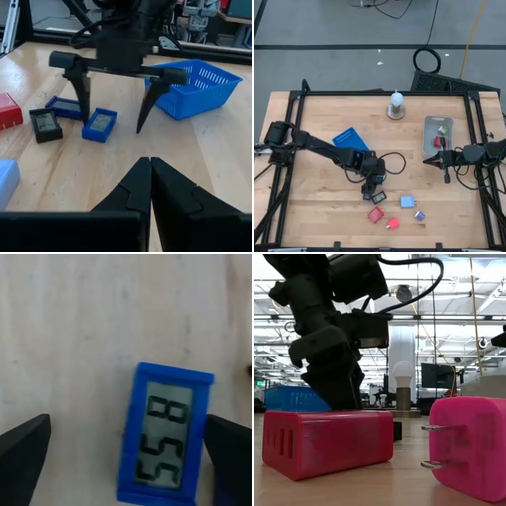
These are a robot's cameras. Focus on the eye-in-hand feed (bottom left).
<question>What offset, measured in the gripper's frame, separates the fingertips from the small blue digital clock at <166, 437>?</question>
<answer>1.9 cm to the right / 0.5 cm down / 0.6 cm back</answer>
